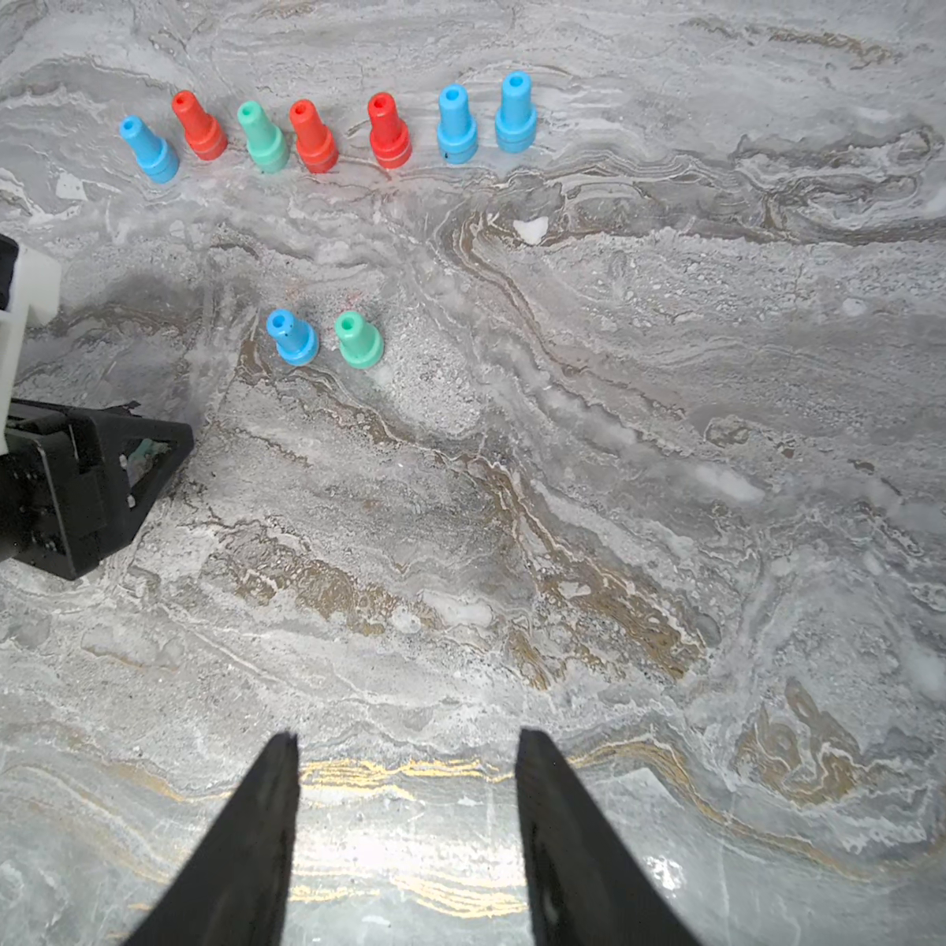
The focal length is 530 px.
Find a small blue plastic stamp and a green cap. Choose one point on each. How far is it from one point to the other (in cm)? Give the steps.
Small blue plastic stamp: at (296, 337), depth ≈ 31.7 cm
Green cap: at (359, 337), depth ≈ 30.4 cm
Offset across the image ≈ 3.9 cm
Depth offset = 31.7 - 30.4 = 1.3 cm
Total distance = √(offset across the image² + depth offset²) = √(3.9² + 1.3²) = 4.1 cm
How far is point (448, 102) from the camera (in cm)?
31.9
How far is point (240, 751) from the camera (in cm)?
29.5
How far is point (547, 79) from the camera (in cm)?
35.5
